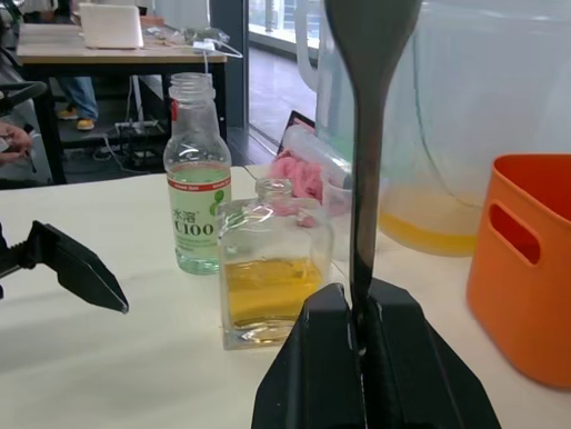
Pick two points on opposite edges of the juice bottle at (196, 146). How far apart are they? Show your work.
Physical span ~ 19.4 cm
Edges: (194, 73), (200, 274)
Span in the image = sqrt((200 - 194)**2 + (274 - 73)**2) = 201 px
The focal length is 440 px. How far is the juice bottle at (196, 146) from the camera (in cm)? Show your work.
Distance from the camera = focal length * physical span / span in the image = 440 * 19.4 / 201 = 42.5 cm
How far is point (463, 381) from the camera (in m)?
0.07
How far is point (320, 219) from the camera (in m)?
0.35
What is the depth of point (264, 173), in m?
0.72
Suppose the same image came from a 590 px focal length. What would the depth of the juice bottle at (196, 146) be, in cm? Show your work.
Distance from the camera = focal length * physical span / span in the image = 590 * 19.4 / 201 = 56.9 cm
